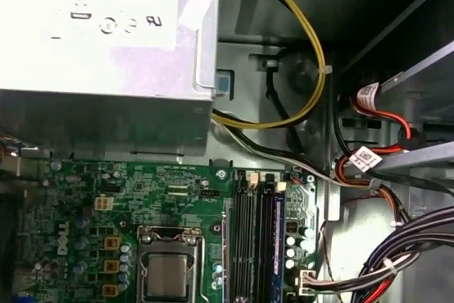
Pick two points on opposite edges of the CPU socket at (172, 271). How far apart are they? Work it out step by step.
Actual span ≈ 4.5 cm
Edges: (138, 270), (196, 272)
Span in the image = sqrt((196 - 138)^2 + (272 - 270)^2) = 58 px
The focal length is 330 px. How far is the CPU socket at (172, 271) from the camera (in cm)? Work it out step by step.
Distance from the camera = focal length * actual span / span in the image = 330 * 4.5 / 58 = 25.6 cm
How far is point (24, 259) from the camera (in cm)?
25.4
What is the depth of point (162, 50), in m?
0.121
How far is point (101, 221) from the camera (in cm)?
25.8
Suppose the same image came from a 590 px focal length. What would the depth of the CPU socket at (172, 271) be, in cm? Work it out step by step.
Distance from the camera = focal length * actual span / span in the image = 590 * 4.5 / 58 = 45.8 cm
